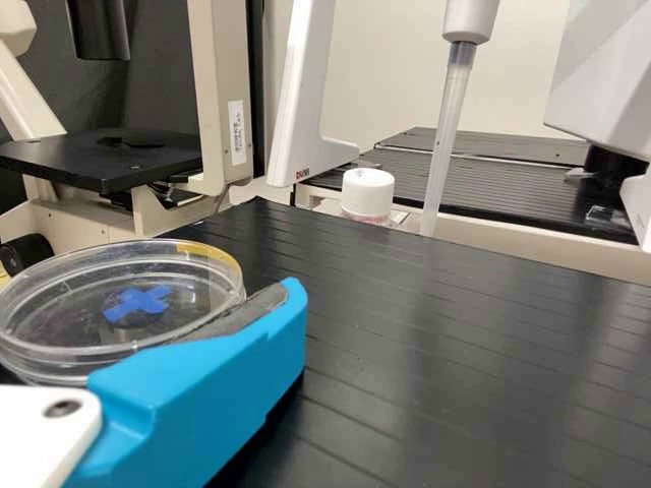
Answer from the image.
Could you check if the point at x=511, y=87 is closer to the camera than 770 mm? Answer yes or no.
no

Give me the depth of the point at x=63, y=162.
428 mm

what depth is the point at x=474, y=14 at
308 mm

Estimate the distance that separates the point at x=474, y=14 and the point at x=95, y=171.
322 mm

